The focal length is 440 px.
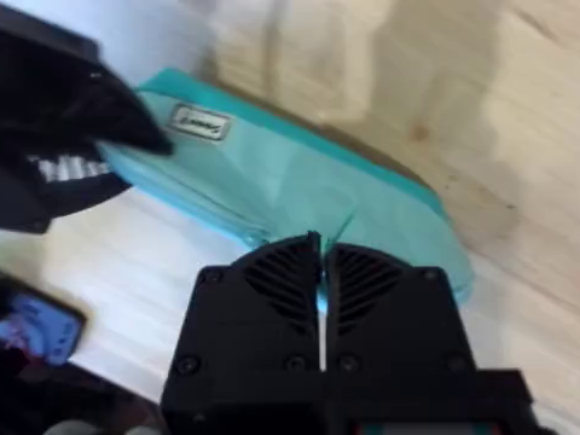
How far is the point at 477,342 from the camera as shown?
35.2 centimetres

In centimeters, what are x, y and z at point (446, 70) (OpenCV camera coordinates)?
(9.2, -8.7, 25.4)

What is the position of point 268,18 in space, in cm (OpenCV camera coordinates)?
(-1.2, -11.7, 25.9)

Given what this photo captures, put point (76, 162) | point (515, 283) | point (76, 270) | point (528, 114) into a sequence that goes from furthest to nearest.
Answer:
point (76, 270) > point (515, 283) > point (528, 114) > point (76, 162)

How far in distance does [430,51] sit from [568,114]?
92mm

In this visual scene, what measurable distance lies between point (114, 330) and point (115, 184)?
0.754 ft

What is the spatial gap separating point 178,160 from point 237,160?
3.1 cm

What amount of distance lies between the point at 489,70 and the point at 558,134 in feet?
0.198

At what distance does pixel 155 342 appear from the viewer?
41.6 cm

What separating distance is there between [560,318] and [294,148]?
24.7cm

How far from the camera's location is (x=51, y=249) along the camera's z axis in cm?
38.1

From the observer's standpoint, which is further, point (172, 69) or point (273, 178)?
point (172, 69)

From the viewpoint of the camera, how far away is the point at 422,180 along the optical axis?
291 millimetres

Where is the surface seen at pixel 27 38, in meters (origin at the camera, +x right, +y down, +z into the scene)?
(-0.096, -0.066, 0.167)

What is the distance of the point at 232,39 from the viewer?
269 millimetres

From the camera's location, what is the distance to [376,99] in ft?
0.888

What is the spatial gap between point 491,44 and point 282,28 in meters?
0.121

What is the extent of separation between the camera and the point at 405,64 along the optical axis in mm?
257

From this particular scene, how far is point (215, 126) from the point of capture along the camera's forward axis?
251 millimetres

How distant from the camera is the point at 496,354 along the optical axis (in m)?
0.355

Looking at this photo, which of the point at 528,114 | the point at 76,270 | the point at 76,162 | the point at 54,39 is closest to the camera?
the point at 54,39

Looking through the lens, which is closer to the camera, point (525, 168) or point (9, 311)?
point (525, 168)

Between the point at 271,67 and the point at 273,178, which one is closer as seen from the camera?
the point at 273,178
